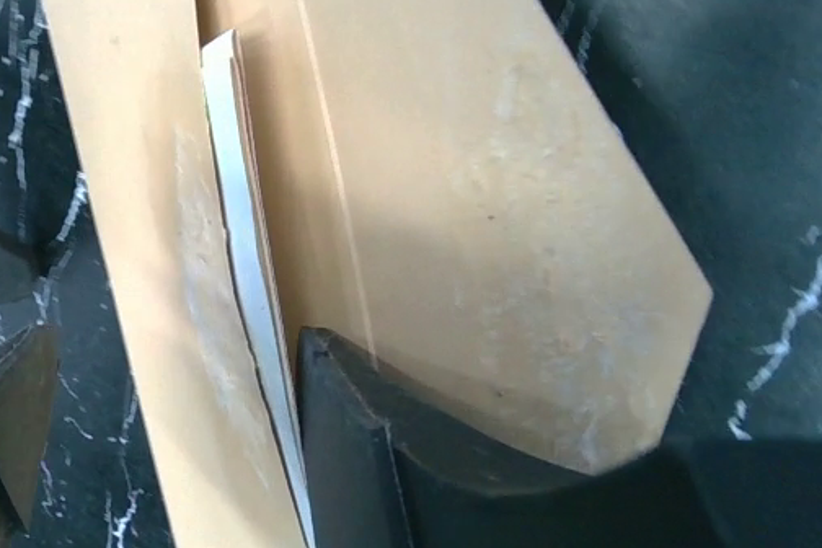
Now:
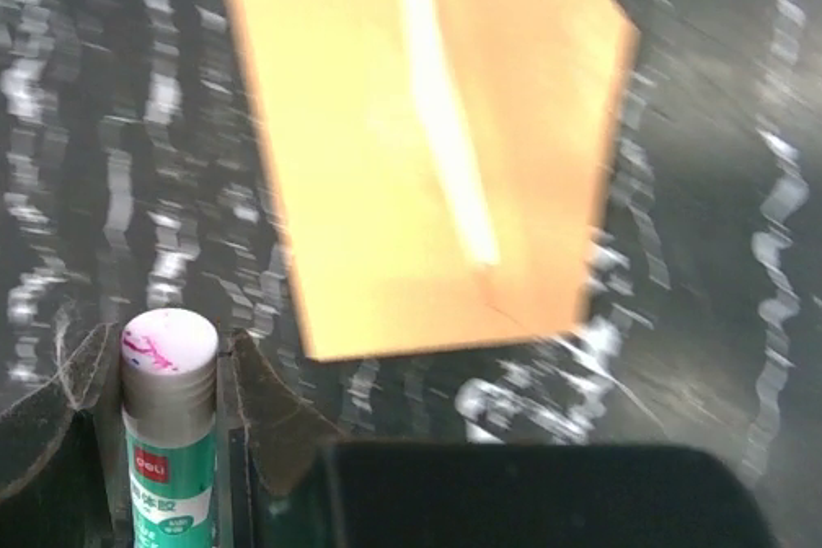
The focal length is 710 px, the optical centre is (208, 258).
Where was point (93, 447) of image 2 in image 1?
on the gripper
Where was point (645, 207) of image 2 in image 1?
hidden
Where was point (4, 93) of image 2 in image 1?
out of view
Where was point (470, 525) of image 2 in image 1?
on the gripper
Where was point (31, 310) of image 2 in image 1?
out of view
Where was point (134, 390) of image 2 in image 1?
moved
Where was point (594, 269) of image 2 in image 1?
hidden
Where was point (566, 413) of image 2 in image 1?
out of view
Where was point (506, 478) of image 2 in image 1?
on the gripper
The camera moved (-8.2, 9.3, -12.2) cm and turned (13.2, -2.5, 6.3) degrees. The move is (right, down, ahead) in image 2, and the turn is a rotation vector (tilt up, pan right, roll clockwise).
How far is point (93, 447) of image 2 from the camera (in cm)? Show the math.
Match in image 1: it moves with the camera, so can't triangulate
Estimated depth: about 10.4 cm
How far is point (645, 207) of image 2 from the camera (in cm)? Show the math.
Match in image 1: hidden, so can't triangulate
Estimated depth: about 26.7 cm
